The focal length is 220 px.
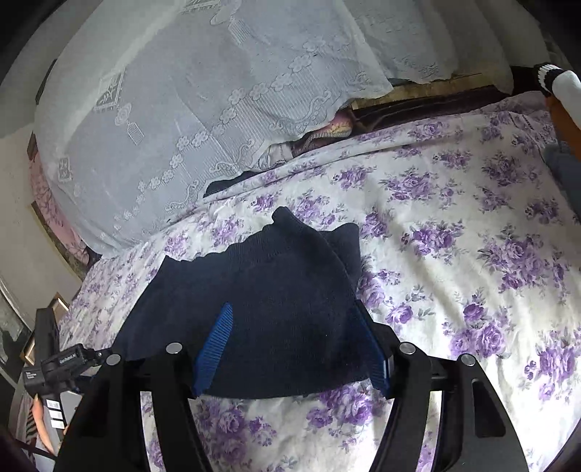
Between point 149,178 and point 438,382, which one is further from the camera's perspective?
point 149,178

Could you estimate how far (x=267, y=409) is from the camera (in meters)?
0.125

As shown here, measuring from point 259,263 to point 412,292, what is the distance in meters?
0.171

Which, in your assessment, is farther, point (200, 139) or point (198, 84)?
point (200, 139)

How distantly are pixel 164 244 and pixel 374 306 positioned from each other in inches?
19.45

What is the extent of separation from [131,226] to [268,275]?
31.06 inches

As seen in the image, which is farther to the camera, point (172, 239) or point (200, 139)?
point (200, 139)

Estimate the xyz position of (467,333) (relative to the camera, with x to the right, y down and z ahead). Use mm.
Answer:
(113, 55, 104)

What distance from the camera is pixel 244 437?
110mm

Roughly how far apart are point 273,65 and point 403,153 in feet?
1.153

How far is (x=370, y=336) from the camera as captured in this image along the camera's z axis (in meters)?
0.087

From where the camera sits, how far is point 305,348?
0.149 m

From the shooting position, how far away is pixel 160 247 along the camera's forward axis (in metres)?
0.483

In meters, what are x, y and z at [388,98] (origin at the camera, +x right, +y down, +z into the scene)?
(0.216, -0.336, 0.387)

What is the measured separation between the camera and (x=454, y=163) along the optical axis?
9.13 inches

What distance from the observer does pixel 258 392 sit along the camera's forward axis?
13.6 centimetres

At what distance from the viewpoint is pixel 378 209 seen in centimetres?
25.0
